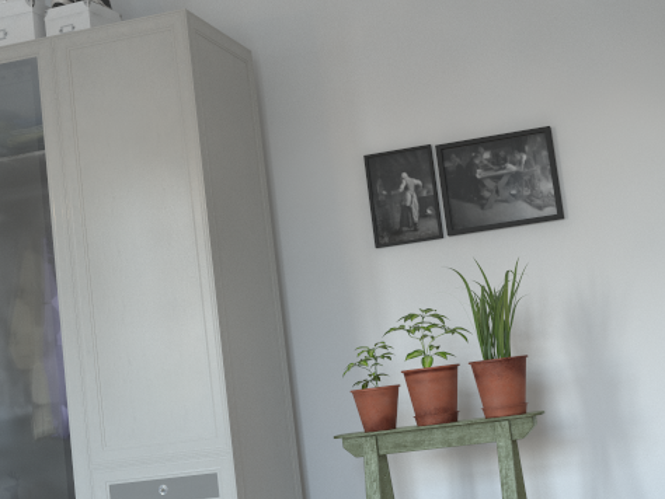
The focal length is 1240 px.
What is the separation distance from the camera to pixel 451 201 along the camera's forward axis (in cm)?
442

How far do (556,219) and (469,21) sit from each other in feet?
2.60

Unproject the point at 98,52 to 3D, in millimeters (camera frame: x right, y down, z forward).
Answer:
(-759, -642, 4048)

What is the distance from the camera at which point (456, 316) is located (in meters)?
4.41

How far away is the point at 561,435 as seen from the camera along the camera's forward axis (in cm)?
427

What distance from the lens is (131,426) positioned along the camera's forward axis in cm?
392

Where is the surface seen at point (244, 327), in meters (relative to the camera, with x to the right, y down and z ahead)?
(-0.29, 0.25, 4.09)

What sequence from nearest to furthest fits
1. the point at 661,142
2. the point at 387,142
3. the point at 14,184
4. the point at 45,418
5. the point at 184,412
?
the point at 184,412
the point at 661,142
the point at 387,142
the point at 45,418
the point at 14,184

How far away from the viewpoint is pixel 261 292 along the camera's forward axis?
4.30 meters

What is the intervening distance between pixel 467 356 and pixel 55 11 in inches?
73.5

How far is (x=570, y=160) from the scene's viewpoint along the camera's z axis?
4.33 m

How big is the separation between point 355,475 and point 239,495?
75 centimetres

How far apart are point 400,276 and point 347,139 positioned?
0.55 metres

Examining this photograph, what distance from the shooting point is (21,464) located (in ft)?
21.8

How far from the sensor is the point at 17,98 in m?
7.32

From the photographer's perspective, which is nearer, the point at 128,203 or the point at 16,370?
the point at 128,203

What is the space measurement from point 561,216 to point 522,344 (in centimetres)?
47

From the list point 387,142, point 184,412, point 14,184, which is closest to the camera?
point 184,412

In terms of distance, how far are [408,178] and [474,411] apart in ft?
2.82

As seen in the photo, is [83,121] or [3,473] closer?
[83,121]

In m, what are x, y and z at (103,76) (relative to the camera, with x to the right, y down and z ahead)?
(-0.74, -0.56, 4.04)

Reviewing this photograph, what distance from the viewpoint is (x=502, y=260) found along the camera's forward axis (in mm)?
4373

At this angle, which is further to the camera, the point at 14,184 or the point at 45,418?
the point at 14,184
